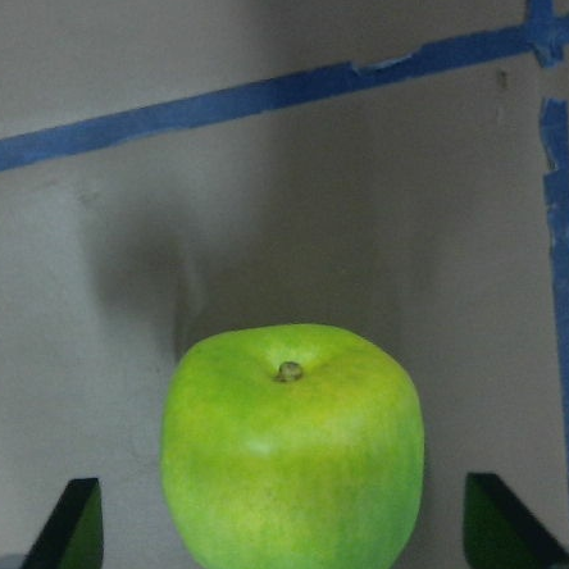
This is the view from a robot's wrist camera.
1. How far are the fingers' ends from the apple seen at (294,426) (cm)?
Around 2.3 cm
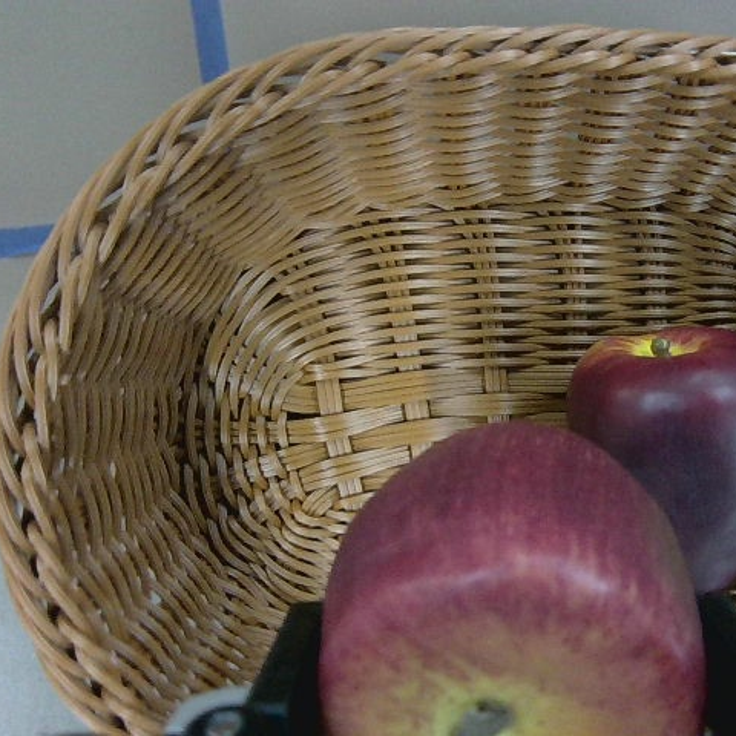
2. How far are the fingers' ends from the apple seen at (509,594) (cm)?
Around 4.9 cm
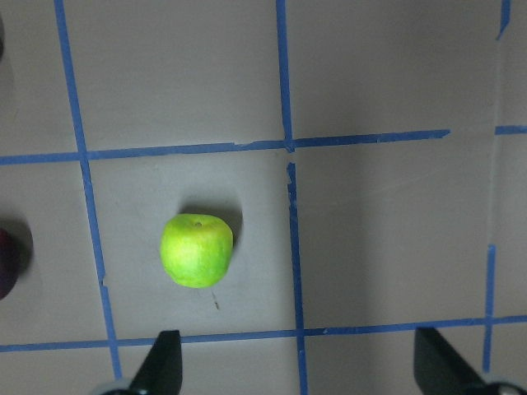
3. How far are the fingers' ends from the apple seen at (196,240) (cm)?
Around 24.3 cm
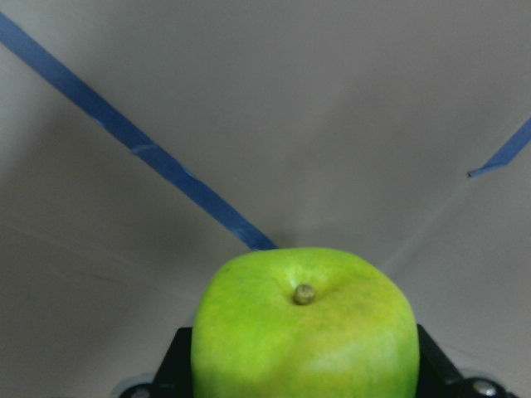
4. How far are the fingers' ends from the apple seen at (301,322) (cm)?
Around 4.4 cm
